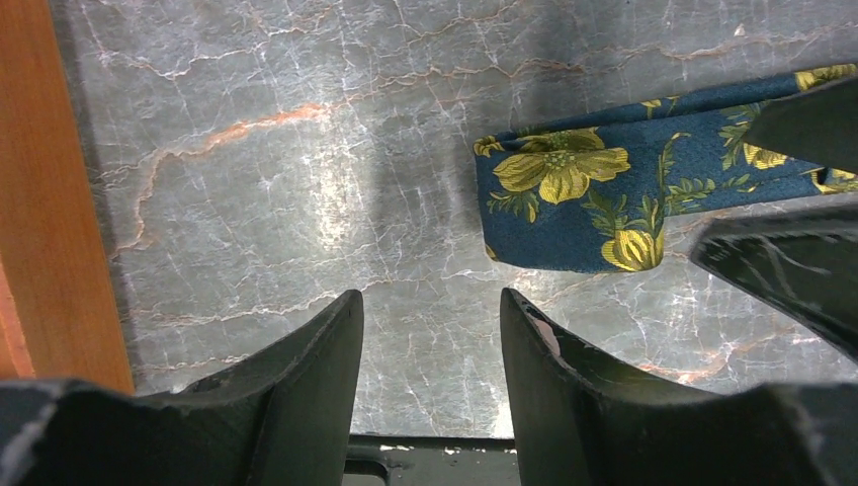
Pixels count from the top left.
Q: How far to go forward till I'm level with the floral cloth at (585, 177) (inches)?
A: approx. 1.2 inches
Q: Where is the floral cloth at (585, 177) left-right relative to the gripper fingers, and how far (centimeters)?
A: right: 5.3 centimeters
